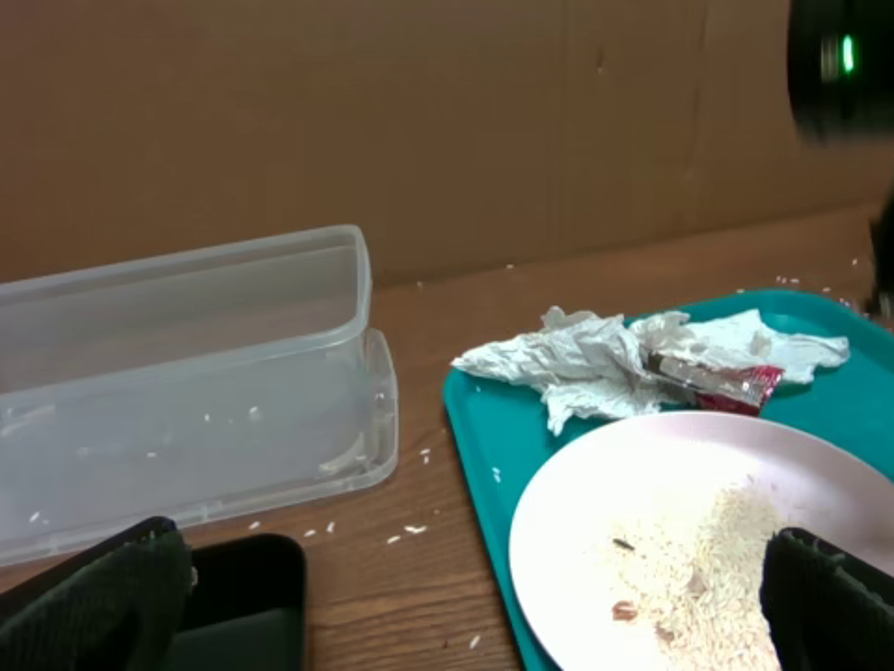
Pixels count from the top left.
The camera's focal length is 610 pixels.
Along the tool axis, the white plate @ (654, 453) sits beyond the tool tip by eight inches.
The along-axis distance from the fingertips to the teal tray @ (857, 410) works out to nine inches.
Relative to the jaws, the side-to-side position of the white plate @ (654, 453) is four inches to the right.
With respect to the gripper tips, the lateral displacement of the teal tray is nine inches to the right.
